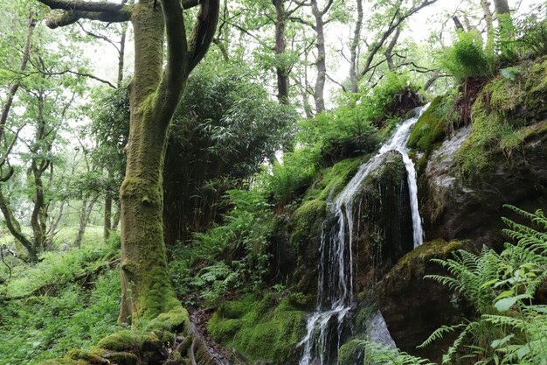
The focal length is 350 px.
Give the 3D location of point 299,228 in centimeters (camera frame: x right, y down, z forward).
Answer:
(42, 74, 561)

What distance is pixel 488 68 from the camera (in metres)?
5.13

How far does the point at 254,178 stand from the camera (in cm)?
880

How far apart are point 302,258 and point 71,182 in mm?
7792

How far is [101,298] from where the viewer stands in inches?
258

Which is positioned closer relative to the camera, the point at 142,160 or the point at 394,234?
the point at 394,234

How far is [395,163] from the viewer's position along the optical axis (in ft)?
16.7

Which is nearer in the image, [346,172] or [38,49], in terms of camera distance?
[346,172]

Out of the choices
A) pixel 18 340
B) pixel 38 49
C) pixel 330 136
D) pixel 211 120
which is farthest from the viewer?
pixel 38 49

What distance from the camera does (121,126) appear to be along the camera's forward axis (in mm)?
9180

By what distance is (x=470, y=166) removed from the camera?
4.25 m

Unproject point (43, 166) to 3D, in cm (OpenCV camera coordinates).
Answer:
(-1103, -75, 1653)

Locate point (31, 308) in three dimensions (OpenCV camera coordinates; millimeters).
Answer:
(-5224, 2721, 7461)

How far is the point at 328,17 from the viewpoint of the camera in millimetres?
15125

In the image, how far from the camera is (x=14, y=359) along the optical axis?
452 centimetres

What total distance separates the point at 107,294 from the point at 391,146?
6.24 metres

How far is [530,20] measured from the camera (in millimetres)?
4730

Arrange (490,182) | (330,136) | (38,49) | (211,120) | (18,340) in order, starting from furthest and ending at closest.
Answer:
(38,49)
(211,120)
(330,136)
(18,340)
(490,182)

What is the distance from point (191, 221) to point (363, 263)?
17.1 ft

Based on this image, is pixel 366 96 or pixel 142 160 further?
pixel 366 96

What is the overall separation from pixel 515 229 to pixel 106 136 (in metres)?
9.30

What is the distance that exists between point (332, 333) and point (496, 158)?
2908 millimetres

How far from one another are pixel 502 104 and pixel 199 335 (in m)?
4.85
